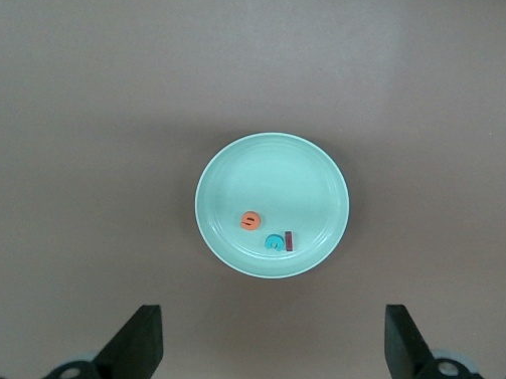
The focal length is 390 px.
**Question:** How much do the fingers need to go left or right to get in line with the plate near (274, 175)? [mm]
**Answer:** 23 mm left

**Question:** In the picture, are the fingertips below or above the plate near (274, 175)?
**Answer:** Below

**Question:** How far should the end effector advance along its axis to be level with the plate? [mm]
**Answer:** About 353 mm

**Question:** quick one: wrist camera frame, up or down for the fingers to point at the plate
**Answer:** Up

